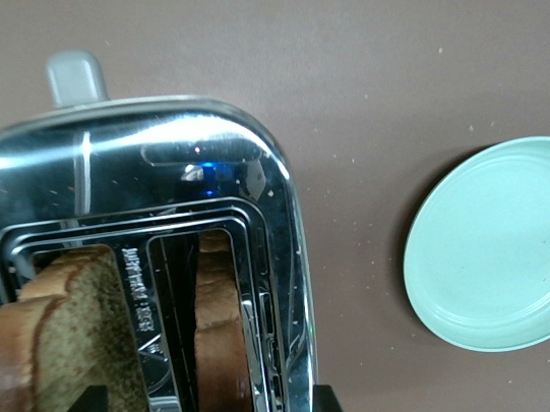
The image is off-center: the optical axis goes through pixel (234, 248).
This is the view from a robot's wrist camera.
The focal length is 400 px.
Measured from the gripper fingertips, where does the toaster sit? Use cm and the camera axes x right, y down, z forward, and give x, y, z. (-3.0, -10.0, -1.0)
